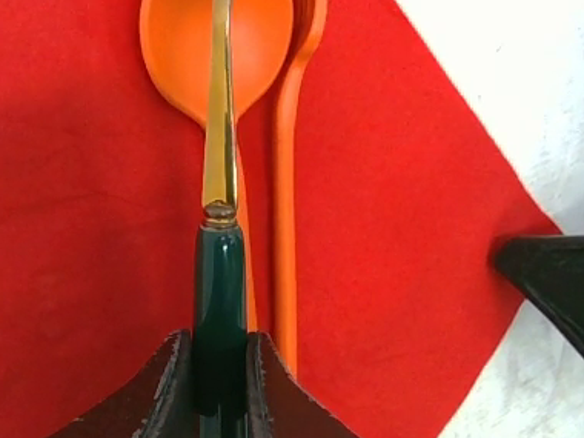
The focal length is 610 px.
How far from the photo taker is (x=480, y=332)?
22.2 centimetres

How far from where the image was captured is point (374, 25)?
0.188m

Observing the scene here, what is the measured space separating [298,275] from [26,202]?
0.259 feet

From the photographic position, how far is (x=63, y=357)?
0.476 ft

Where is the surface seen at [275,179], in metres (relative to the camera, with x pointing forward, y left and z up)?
(0.167, 0.005, 0.011)

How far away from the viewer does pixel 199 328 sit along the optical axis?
0.134 metres

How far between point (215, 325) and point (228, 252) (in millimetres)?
17

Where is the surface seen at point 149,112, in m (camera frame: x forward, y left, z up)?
(0.153, 0.036, 0.027)

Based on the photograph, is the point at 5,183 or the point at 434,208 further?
the point at 434,208

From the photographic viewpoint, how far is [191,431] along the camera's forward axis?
12.4 cm

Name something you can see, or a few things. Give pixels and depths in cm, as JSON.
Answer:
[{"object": "green-handled gold utensil", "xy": [220, 175], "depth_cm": 13.1}]

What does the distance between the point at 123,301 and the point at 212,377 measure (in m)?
0.035

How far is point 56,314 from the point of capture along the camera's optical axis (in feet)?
0.471

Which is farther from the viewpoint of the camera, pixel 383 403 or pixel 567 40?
pixel 567 40

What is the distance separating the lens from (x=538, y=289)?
8.17 inches

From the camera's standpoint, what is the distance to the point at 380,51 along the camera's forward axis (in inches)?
7.46

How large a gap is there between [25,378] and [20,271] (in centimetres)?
2.7

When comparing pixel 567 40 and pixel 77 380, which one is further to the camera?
pixel 567 40
